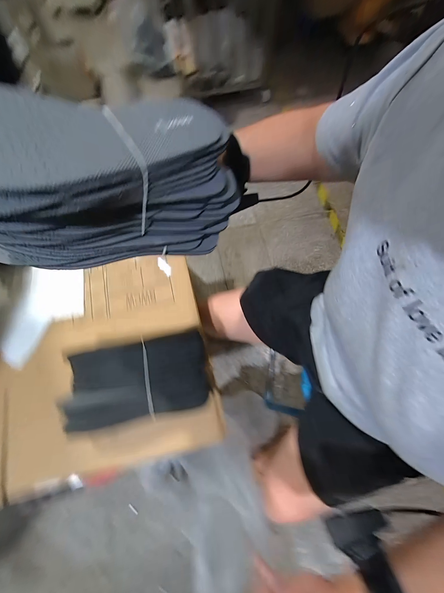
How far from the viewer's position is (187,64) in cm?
158.1

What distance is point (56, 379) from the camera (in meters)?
0.407

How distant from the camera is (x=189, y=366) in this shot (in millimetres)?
396

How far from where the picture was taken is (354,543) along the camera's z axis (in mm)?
269

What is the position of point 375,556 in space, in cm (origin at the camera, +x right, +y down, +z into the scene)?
(17.1, 29.0, 26.0)

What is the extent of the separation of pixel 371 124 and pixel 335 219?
115.3 cm

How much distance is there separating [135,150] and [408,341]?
267 millimetres

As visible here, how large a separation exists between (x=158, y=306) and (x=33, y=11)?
1.995 metres

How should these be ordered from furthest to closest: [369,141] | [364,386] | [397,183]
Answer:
[364,386]
[369,141]
[397,183]

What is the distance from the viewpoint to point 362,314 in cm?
23.4

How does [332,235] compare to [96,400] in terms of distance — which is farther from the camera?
[332,235]

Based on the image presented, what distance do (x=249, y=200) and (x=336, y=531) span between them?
0.451 meters

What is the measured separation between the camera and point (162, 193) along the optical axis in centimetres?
21.1

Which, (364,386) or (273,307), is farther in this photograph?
(273,307)

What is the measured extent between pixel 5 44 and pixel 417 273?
247.3 cm

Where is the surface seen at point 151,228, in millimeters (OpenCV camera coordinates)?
(-75, -73, 249)

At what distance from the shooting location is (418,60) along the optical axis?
0.182 m

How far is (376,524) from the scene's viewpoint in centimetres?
27.7

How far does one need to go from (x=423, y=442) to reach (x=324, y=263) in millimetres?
1073

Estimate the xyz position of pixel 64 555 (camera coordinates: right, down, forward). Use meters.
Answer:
(-0.540, 0.886, 0.800)

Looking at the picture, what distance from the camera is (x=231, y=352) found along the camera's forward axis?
3.368 ft

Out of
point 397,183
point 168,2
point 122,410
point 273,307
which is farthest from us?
point 168,2

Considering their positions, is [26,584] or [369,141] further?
[26,584]
